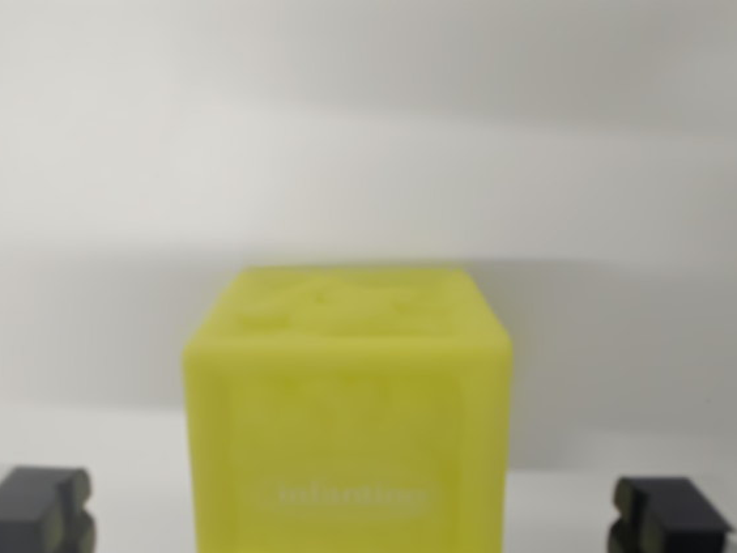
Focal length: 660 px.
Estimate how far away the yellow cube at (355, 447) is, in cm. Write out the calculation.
True span ≈ 5.2 cm
Edge pixels: (191, 447), (506, 447)
Span in pixels = 506 - 191 = 315 px
Depth = focal length * true span / span in pixels = 660 * 5.2 / 315 = 10.9 cm
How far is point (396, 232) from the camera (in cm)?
15.3
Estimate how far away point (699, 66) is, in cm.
14.3
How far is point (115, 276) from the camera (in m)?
0.156
